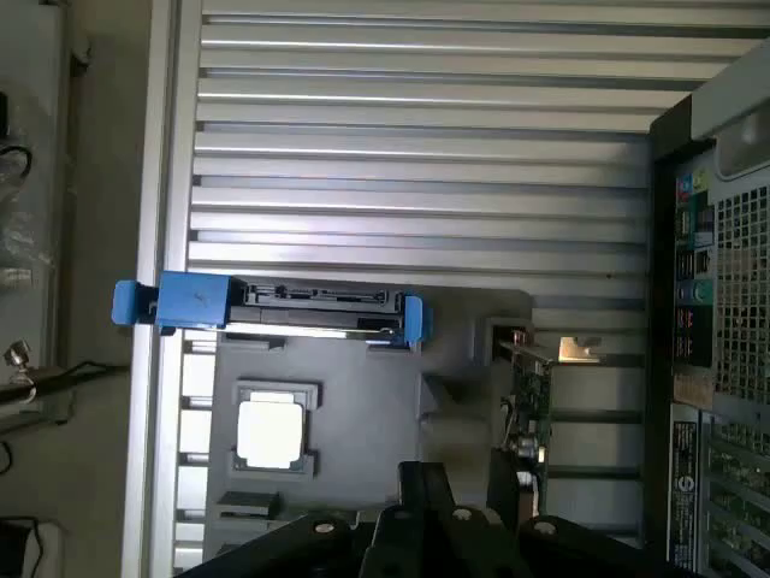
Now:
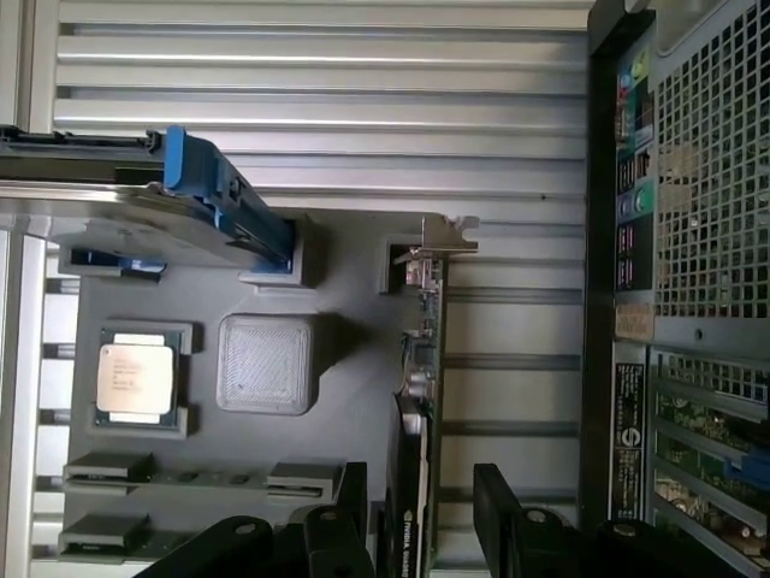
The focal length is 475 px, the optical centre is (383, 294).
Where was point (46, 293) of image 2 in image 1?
[184, 353]
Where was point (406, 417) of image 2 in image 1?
[518, 474]
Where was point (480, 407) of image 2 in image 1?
[554, 453]
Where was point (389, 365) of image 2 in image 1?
[480, 419]
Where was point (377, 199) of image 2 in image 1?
[468, 276]
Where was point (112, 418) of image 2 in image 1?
[249, 463]
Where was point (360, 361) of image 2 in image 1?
[455, 415]
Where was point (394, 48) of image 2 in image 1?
[482, 146]
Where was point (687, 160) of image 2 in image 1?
[745, 268]
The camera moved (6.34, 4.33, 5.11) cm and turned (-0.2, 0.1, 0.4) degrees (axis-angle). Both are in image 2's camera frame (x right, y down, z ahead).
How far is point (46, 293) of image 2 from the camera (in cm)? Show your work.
Match in image 1: (184, 353)
Lens distortion: small
With the camera's turn undone = (184, 353) rotated by (0.2, -0.1, -0.4) degrees = (184, 353)
Parallax in x = 184 − 46 = 138 px
Pixels from centre = 184 − 383 = -199 px
Depth = (focal length × move right − pixels from centre × move ahead) / parallax = (475 × 6.34 − (-199) × 5.11) / 138 = (3011.5 − (-1016.89)) / 138 = 4028.39 / 138 = 29.2 cm
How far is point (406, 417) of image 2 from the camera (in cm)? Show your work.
Match in image 1: (518, 474)
Lens distortion: small
With the camera's turn undone = (518, 474) rotated by (0.2, -0.1, -0.4) degrees = (518, 471)
Parallax in x = 518 − 406 = 112 px
Pixels from centre = 518 − 383 = 135 px
Depth = (focal length × move right − pixels from centre × move ahead) / parallax = (475 × 6.34 − 135 × 5.11) / 112 = (3011.5 − 689.85) / 112 = 2321.65 / 112 = 20.7 cm
